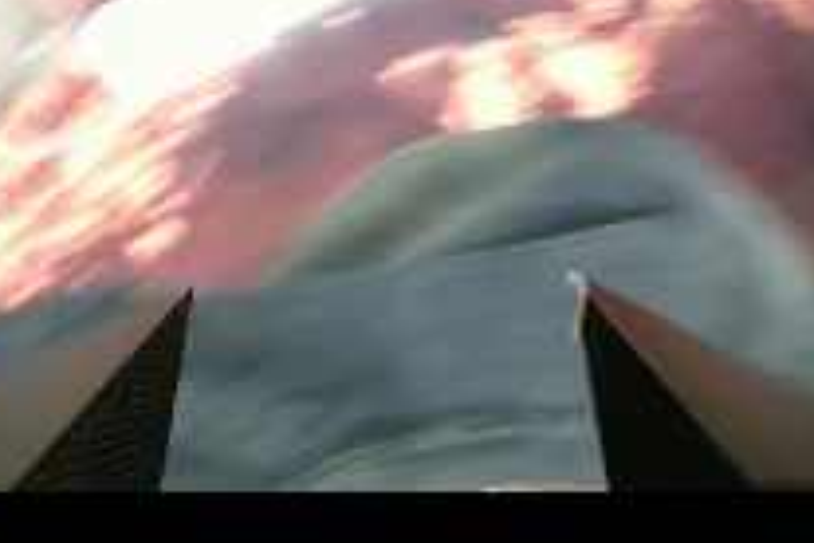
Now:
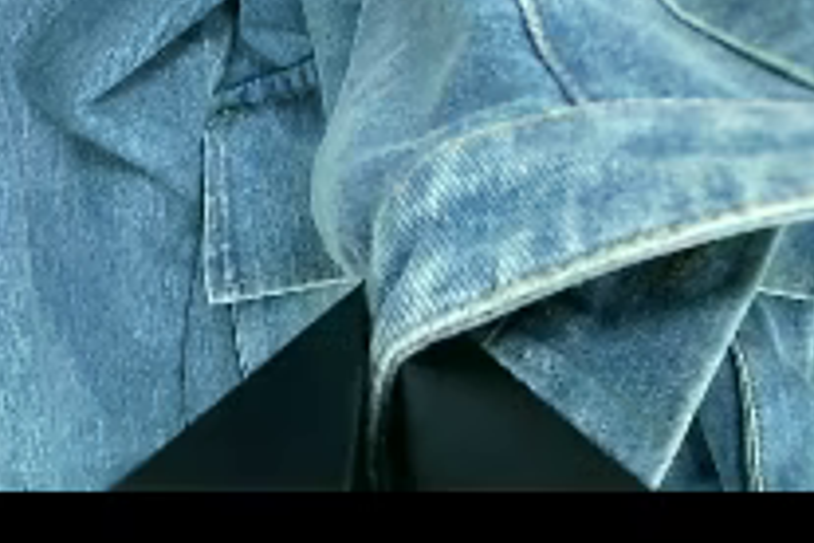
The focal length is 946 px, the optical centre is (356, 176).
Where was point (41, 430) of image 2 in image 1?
out of view
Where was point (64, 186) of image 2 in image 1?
out of view
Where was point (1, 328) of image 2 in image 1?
out of view
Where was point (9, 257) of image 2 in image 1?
out of view
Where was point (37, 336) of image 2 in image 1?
out of view
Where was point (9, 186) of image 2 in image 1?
out of view
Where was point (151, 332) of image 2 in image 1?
out of view
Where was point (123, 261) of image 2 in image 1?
out of view
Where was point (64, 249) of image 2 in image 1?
out of view
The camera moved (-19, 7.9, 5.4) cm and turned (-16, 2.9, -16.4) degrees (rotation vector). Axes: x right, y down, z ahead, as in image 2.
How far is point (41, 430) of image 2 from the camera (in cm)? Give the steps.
Same point in image 1: out of view, so can't triangulate
Estimated depth ≈ 34.6 cm
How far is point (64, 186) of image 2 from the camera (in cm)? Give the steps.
Same point in image 1: out of view, so can't triangulate
Estimated depth ≈ 34.3 cm
